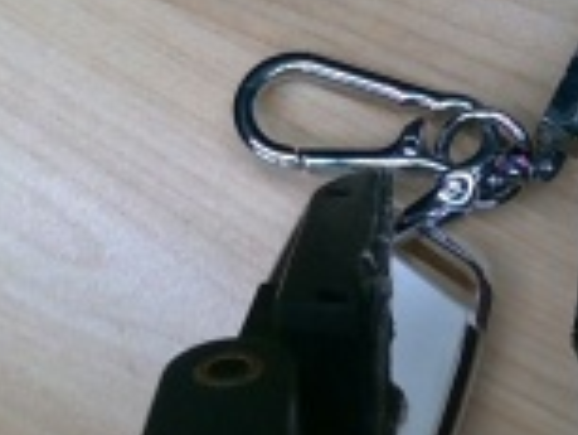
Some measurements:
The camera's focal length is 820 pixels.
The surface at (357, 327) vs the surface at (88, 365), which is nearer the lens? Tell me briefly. The surface at (357, 327) sits closer.
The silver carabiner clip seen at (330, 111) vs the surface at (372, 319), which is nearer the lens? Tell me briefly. The surface at (372, 319) sits closer.
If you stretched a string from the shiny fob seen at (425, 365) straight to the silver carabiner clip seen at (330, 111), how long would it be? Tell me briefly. Close to 4.8 cm.
